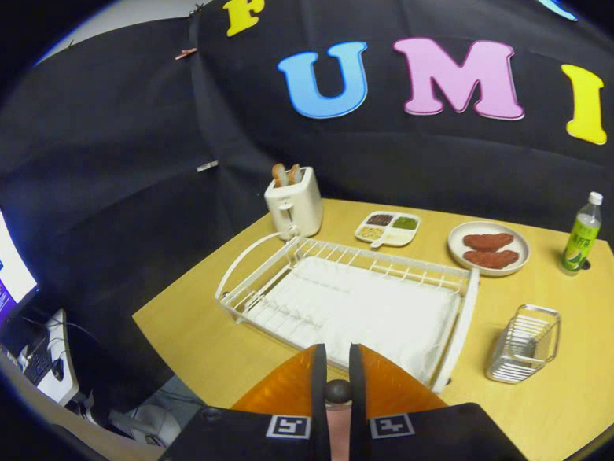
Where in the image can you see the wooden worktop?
[578, 378]

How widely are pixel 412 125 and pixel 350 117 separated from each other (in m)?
0.20

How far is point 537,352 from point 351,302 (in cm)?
34.2

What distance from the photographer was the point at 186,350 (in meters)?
0.41

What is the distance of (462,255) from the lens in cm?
49.9

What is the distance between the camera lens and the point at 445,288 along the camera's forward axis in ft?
1.34

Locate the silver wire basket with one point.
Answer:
(524,344)

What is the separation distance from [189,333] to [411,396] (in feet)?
1.66

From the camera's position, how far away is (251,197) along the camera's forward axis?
117.4 cm

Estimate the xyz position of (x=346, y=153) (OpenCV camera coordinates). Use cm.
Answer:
(12.7, -30.6, 84.0)

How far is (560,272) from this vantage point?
0.35 m

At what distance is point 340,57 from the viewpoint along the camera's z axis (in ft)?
2.11

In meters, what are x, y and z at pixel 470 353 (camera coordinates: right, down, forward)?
(0.238, 0.209, 0.284)

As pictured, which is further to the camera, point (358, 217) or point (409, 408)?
point (358, 217)

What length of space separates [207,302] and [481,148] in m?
0.86

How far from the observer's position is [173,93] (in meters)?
0.85

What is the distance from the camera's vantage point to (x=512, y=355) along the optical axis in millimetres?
201

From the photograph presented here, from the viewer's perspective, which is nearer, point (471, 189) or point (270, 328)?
point (270, 328)

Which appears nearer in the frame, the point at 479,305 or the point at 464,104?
the point at 479,305

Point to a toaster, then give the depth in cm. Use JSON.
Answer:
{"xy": [295, 203], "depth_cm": 65.6}

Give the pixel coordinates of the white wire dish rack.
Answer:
(271, 303)
